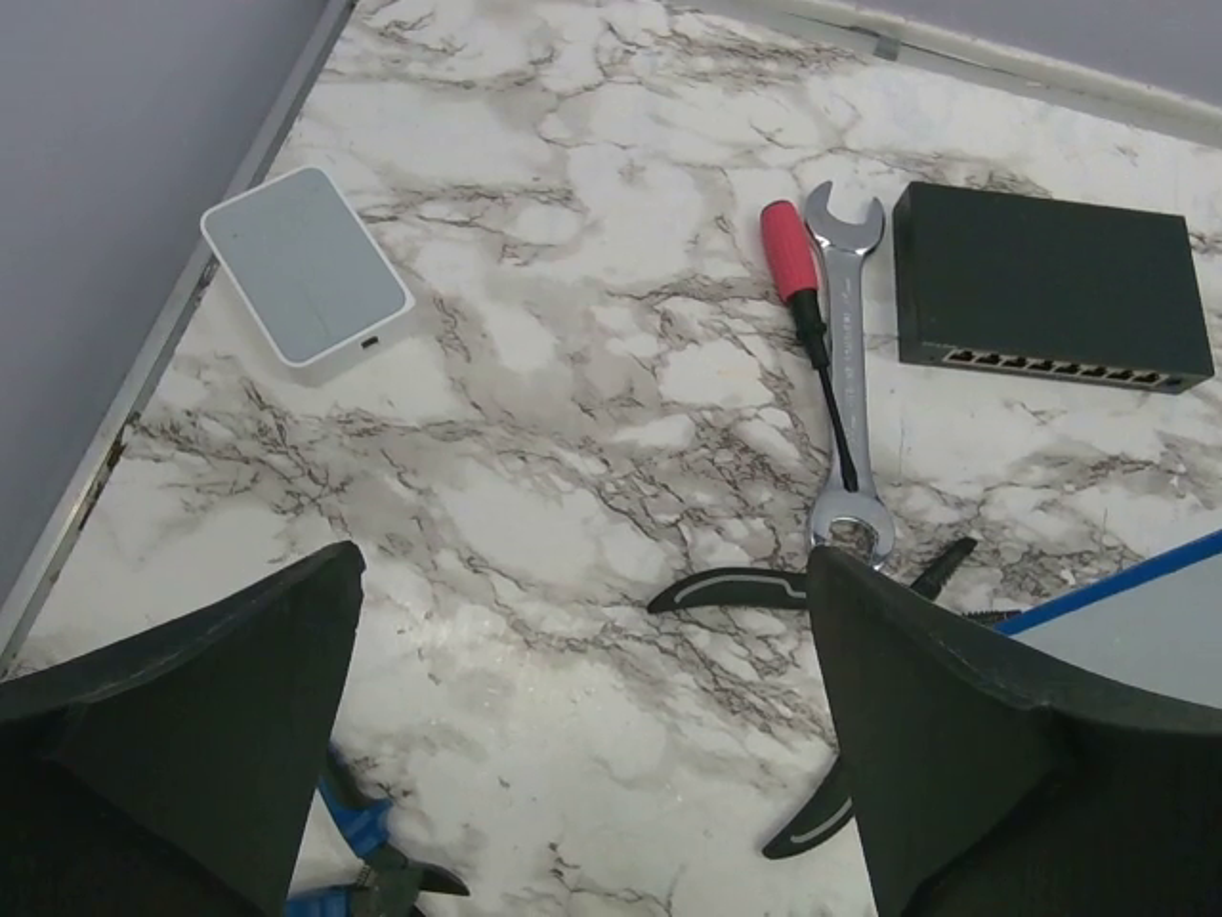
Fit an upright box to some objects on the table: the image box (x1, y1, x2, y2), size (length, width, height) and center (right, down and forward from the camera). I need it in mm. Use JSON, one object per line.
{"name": "white gray box", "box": [200, 166, 414, 386], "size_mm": [106, 69, 23], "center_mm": [-150, -91, 378]}

